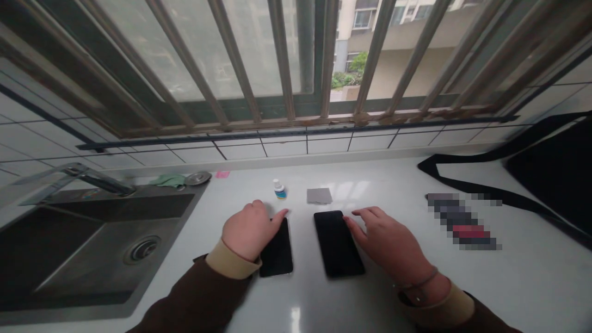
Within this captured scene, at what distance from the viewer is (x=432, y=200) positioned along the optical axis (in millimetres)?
401

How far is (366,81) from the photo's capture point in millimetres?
368

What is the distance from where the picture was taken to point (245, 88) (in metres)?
0.36

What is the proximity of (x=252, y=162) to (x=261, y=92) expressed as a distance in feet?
1.06

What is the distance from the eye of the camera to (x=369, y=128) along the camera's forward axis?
46.7cm

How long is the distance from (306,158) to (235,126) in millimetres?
272

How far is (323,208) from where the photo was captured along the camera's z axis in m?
0.42

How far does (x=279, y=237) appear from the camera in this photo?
336 millimetres

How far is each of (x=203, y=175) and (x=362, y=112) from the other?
0.60 meters

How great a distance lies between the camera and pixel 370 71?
0.35 m

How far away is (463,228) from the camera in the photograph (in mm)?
348

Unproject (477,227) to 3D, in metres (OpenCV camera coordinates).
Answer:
(0.398, 0.181, 0.334)

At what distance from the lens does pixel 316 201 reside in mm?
438

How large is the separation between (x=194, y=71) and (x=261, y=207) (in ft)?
1.43

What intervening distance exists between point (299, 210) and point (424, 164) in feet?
1.59

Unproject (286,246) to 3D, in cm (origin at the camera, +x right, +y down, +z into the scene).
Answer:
(-3.1, 23.3, 32.7)

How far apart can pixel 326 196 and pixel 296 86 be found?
48.4cm

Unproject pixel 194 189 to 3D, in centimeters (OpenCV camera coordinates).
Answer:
(-36.1, 10.2, 50.8)
